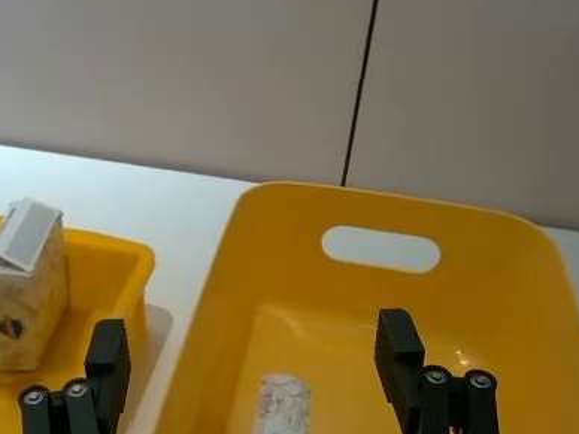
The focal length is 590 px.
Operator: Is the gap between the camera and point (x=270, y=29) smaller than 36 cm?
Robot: No.
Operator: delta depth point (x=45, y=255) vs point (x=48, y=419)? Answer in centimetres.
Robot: 20.5
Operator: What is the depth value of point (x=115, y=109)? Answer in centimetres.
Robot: 57.9
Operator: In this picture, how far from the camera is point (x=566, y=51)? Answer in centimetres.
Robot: 48.4
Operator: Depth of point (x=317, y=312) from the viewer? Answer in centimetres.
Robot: 45.9
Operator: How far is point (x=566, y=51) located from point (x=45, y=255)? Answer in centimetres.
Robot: 41.7
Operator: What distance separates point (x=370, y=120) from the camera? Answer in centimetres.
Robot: 55.0
